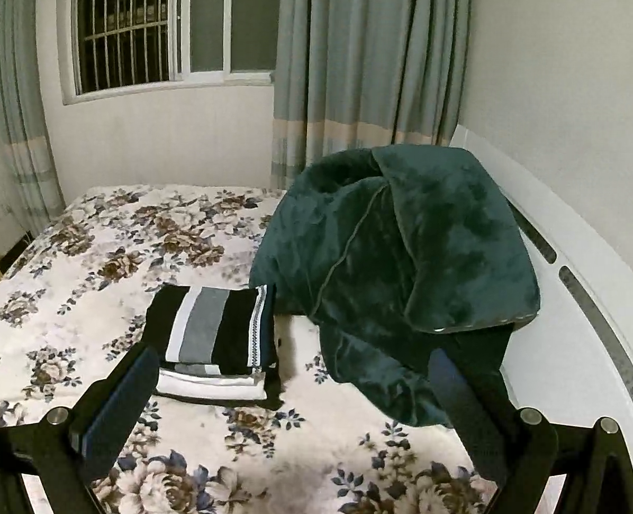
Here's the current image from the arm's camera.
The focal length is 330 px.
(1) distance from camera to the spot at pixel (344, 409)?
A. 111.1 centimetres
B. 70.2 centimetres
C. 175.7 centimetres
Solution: B. 70.2 centimetres
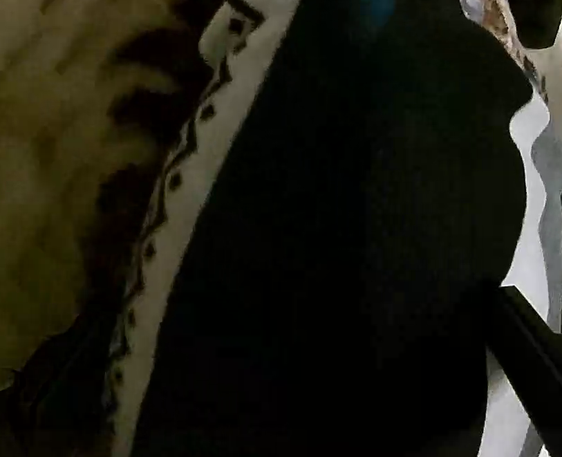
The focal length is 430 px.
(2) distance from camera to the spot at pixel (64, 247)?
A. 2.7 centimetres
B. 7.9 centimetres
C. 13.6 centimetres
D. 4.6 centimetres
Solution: B. 7.9 centimetres
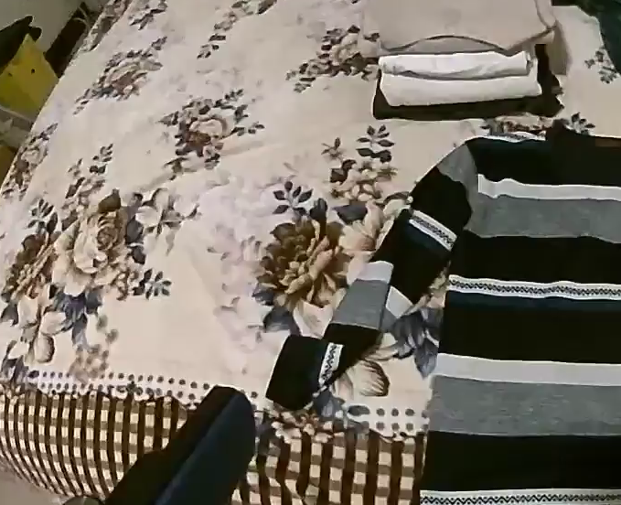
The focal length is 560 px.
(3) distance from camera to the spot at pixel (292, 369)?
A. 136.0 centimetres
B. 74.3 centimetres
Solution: B. 74.3 centimetres
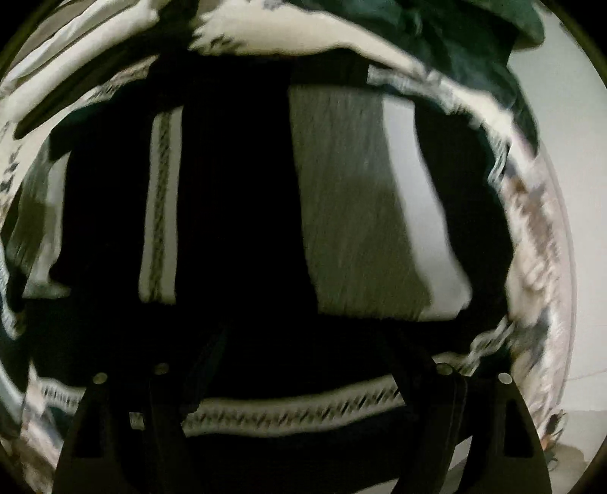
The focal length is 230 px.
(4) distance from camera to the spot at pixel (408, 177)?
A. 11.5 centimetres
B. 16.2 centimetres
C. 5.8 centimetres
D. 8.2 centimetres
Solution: A. 11.5 centimetres
